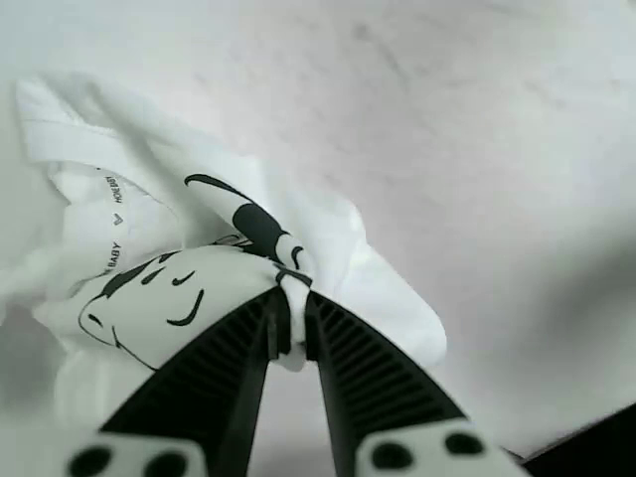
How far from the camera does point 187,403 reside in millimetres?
87

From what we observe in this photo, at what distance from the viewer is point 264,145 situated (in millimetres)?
239

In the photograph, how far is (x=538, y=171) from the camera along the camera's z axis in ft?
0.766

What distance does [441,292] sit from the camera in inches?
9.91

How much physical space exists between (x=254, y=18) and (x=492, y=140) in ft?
0.444

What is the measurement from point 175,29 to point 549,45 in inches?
7.31

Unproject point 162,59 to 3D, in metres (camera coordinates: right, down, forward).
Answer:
(-0.080, -0.093, 0.233)

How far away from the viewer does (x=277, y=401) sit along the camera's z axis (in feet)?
0.902

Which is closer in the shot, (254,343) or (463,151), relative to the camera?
(254,343)

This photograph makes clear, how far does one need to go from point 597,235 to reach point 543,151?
5.4cm

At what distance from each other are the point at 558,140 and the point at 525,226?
46 mm

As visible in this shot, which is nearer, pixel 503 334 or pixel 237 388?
pixel 237 388

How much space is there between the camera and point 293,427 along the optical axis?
0.278 m

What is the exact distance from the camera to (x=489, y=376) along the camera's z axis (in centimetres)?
26.1

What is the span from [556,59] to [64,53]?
0.251m

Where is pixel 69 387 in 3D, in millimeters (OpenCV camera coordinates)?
(-151, 90, 273)

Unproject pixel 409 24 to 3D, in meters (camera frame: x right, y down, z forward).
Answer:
(0.045, -0.105, 0.221)

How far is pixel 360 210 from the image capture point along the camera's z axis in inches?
9.60

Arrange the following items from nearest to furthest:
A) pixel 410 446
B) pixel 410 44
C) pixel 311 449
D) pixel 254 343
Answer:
1. pixel 410 446
2. pixel 254 343
3. pixel 410 44
4. pixel 311 449

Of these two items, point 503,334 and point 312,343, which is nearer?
point 312,343

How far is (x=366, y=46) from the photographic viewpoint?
0.224 meters

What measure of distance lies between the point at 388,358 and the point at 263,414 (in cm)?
20.1

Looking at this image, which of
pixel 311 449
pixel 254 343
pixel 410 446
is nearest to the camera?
pixel 410 446
